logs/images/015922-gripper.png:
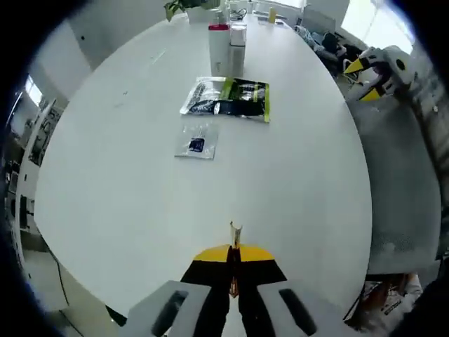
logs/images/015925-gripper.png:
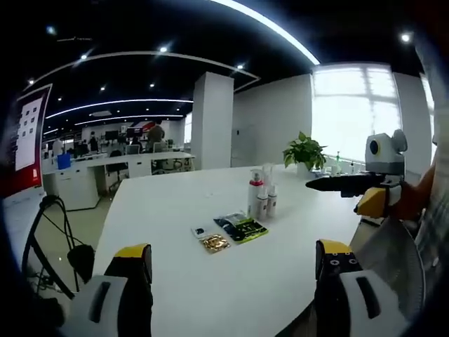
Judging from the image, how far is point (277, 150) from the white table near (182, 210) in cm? 284.5 cm
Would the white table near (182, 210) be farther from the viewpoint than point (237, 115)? no
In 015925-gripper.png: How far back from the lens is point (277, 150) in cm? 303.0 cm
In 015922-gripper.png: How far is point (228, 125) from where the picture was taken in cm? 23.4 cm
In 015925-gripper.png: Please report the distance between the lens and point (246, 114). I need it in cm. 366.1 cm
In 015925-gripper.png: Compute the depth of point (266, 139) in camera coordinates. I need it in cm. 323.5 cm
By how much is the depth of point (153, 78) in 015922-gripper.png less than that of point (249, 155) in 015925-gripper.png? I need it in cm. 341.4 cm
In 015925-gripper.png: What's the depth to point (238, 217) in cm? 49.7 cm
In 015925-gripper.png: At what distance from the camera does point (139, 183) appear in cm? 83.1 cm
